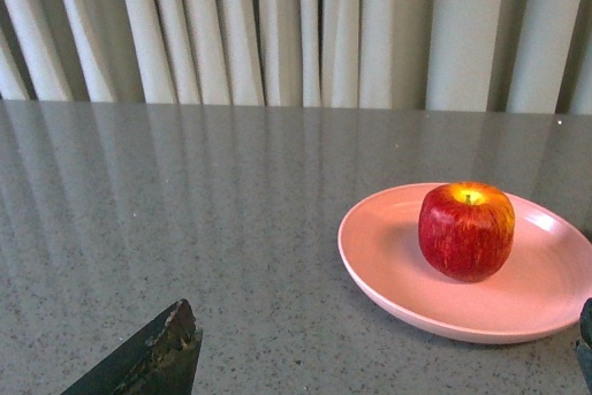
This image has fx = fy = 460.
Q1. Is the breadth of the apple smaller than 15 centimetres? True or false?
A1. True

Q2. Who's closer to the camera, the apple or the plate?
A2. apple

